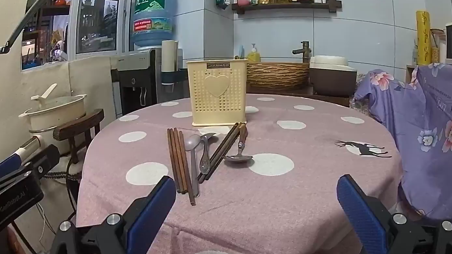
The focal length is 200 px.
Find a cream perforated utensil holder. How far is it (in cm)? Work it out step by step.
Location: (218, 83)
Opposite edges: (190, 93), (246, 91)
Apparent size = √((246 - 190)² + (93 - 91)²) = 56 px
Physical size ≈ 13.0 cm
Depth = focal length × physical size / apparent size = 200 × 13.0 / 56 = 46.4 cm
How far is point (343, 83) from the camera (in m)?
0.82
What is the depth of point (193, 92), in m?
0.44
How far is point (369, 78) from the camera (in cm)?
82.0
